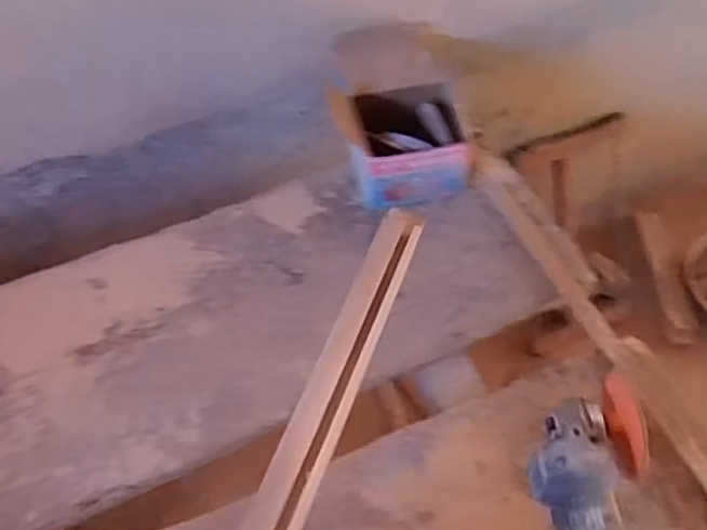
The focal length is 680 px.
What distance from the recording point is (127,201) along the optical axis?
992 millimetres

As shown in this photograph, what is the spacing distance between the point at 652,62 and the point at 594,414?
1155 mm

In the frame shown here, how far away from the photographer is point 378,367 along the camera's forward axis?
2.578 ft

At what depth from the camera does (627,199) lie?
5.667 ft

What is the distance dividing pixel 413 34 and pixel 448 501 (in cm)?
57.4

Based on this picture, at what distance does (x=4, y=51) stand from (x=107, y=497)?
1.729 feet

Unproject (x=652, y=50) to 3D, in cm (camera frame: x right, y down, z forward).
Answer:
(65.4, -46.9, 148.1)

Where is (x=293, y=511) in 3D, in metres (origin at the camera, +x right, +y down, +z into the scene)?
(-0.041, 0.169, 0.466)

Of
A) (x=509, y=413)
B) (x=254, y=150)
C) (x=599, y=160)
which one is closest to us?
(x=509, y=413)

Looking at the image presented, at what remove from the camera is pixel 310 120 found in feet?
3.27

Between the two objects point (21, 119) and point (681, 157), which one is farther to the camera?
point (681, 157)

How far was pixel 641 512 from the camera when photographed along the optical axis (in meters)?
0.69

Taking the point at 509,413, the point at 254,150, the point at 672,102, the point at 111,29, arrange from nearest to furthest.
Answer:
the point at 509,413, the point at 111,29, the point at 254,150, the point at 672,102

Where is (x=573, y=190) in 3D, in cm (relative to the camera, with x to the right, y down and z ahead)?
(46.2, -15.5, 142.1)

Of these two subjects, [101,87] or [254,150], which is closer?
[101,87]

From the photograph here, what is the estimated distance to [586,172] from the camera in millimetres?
1414

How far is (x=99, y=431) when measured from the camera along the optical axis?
0.73 m

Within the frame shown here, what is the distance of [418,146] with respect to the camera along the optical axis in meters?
0.83

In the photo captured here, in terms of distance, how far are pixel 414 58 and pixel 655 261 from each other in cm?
98.3

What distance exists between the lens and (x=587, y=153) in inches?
54.82

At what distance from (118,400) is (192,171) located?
1.258 ft

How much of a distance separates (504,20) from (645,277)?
79.6cm

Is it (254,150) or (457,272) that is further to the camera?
(254,150)
